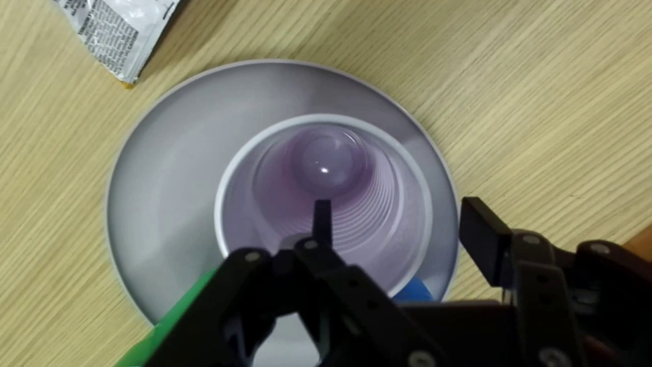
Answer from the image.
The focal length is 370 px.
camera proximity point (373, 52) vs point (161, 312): point (373, 52)
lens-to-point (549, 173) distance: 26.2 cm
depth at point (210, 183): 27.6 cm
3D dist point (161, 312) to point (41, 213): 12.2 cm
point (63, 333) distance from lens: 32.8 cm
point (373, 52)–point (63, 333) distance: 35.1 cm
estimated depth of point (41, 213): 29.5 cm
